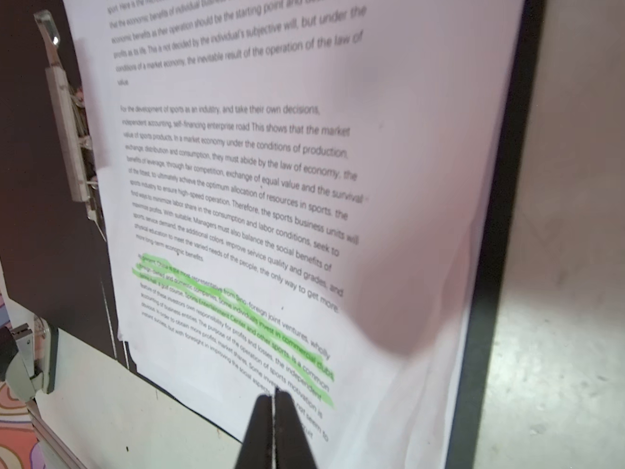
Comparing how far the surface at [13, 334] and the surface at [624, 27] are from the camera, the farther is the surface at [13, 334].
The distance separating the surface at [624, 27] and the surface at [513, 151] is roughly three centimetres.
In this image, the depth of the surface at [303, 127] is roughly twelve centimetres.
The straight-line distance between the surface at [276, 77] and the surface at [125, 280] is seventeen centimetres.
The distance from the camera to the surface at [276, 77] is twelve centimetres.
